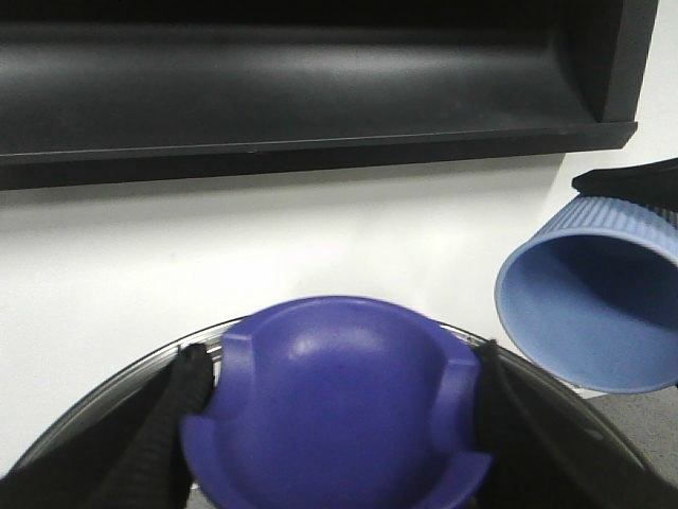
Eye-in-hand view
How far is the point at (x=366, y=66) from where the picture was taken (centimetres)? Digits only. 39.4
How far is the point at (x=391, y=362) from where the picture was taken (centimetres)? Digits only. 11.6
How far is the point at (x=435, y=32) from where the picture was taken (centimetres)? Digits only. 41.0
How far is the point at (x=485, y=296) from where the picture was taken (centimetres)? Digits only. 52.1
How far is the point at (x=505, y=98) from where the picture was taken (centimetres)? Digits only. 42.2
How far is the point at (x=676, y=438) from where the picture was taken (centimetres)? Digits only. 53.2
